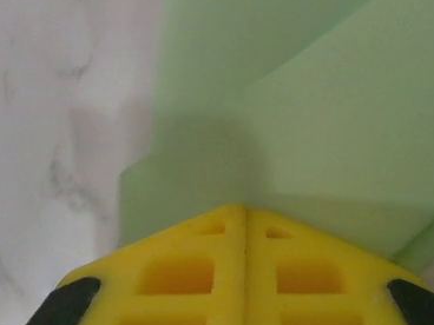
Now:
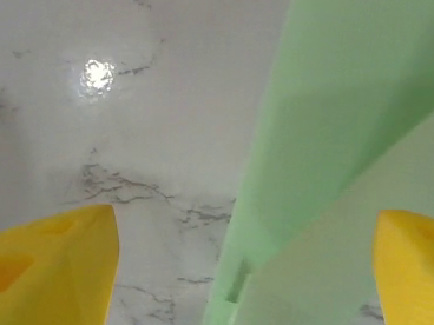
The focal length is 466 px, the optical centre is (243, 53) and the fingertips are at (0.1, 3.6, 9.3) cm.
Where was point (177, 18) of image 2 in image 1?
[106, 13]
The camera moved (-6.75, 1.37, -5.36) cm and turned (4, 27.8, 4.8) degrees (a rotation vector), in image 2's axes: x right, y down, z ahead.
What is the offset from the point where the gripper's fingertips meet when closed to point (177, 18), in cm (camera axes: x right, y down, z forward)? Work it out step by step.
Same point in image 1: (106, 13)
Lens distortion: small
Corrected for the turn = (106, 13) rotated by (-4, -27.8, -4.8) degrees = (-211, 66)
Parallax in x = -211 - 177 = -388 px
Pixels from centre = -211 - 243 = -454 px
Depth = (focal length × move right - pixels from centre × move ahead) / parallax = (466 × (-6.75) - (-454) × (-5.36)) / (-388) = (-3145.5 - 2433.44) / (-388) = -5578.94 / (-388) = 14.4 cm
Right of the camera = (x - centre x) × depth / focal length = (177 - 243) × 14.4 / 466 = -2.0 cm
Down from the camera = (y - centre y) × depth / focal length = (18 - 53) × 14.4 / 466 = -1.1 cm
Offset = (right, down, depth) - fingertips = (-2.0, -1.1, 14.4) - (0.1, 3.6, 9.3) = (-2.1, -4.7, 5.1) cm
Would the fingertips close on that exact spot? no
